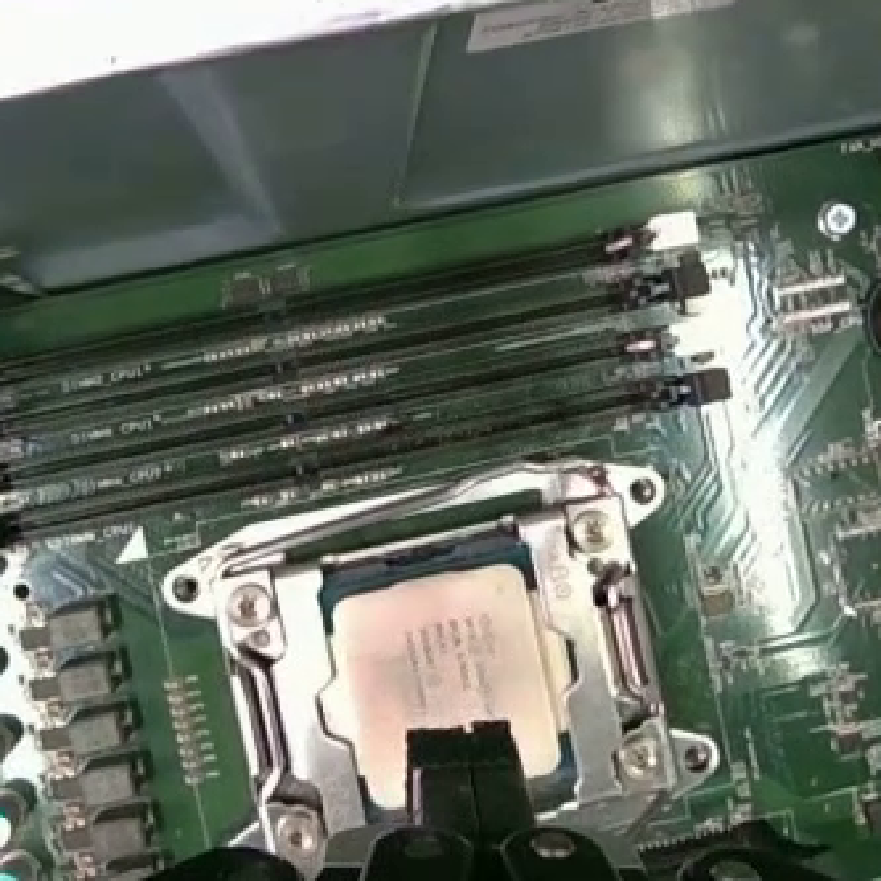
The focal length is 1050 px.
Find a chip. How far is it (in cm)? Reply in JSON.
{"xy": [451, 649], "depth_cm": 20.4}
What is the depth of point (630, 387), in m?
0.212
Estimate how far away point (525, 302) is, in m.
0.213
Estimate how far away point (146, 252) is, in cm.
19.5
